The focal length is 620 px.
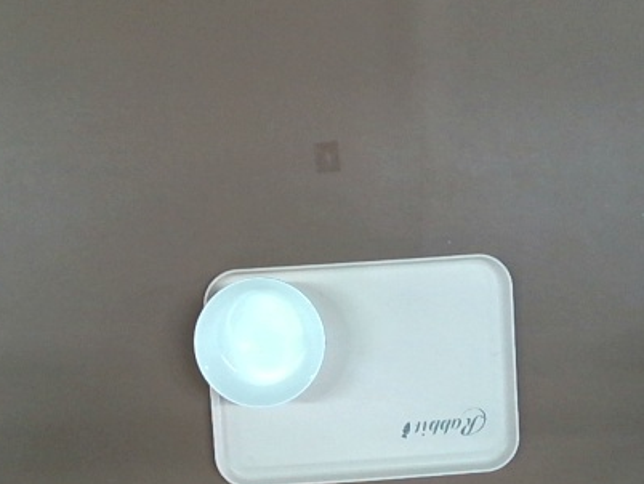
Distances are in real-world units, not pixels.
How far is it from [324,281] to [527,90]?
0.909 ft

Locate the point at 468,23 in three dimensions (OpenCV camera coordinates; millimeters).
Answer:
(144, -215, 632)

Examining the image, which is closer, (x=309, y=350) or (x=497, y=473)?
(x=309, y=350)

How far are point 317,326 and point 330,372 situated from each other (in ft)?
0.221

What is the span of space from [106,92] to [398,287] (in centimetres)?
34.6

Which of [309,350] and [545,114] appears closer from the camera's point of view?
[309,350]

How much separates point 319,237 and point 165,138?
180mm

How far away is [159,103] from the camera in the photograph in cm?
60.9

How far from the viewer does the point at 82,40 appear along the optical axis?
60.5cm

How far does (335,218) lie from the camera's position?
62.0 centimetres

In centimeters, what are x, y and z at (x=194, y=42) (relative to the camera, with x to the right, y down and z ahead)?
(-12.5, -19.5, 61.3)

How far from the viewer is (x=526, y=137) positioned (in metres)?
0.635

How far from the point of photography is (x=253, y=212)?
0.614m

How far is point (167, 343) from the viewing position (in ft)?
1.990

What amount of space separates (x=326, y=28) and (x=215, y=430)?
41.3cm

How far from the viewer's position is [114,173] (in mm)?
605

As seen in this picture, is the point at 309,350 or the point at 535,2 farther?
the point at 535,2

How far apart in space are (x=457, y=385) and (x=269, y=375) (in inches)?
7.46

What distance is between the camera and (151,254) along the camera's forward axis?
0.607 m

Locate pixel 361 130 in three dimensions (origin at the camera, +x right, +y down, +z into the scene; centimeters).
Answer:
(3.8, -10.9, 62.3)

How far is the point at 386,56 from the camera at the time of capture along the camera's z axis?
626 mm
